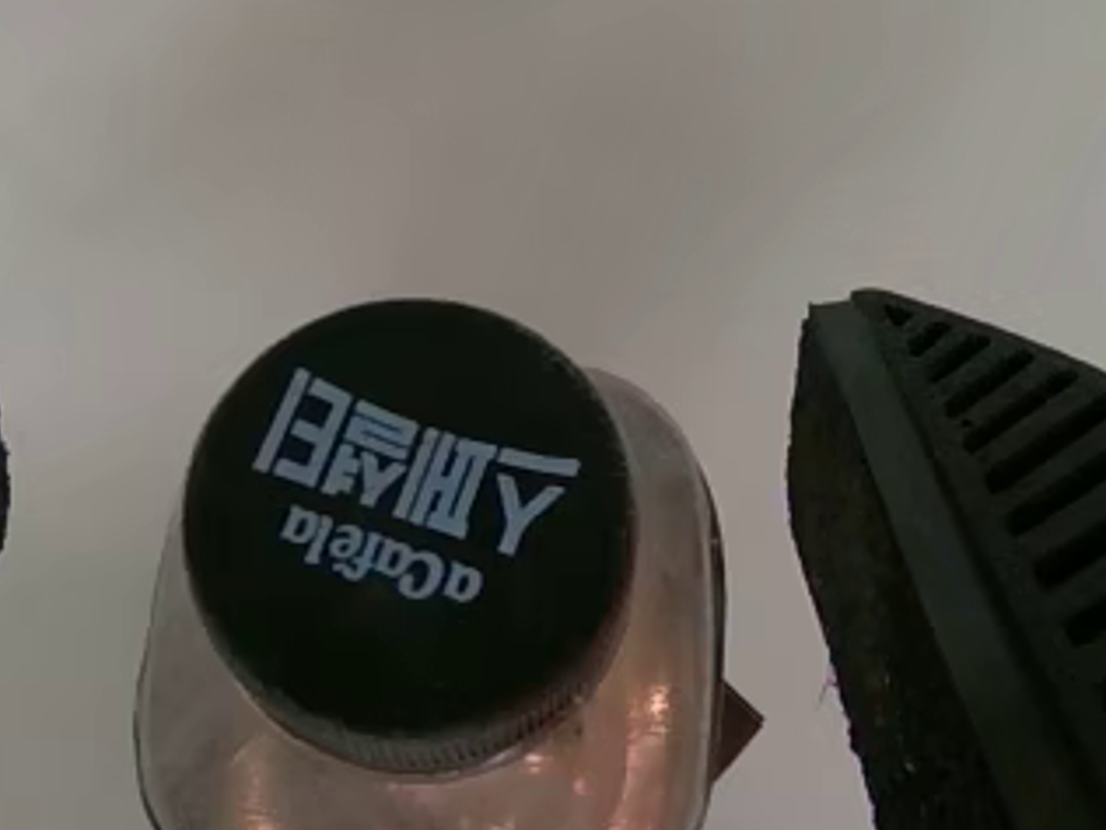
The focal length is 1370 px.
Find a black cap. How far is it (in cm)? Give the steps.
Pixel: (404, 499)
Endpoints: (407, 302), (407, 768)
Apparent span = 768 - 302 = 466 px
Physical span ≈ 3.9 cm
Distance from the camera = focal length × physical span / apparent span = 1370 × 3.9 / 466 = 11.5 cm
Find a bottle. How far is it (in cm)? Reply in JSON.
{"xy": [428, 688], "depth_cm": 11.0}
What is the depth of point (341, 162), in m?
0.322
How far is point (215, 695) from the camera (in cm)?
13.9
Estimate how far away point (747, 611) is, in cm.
27.4
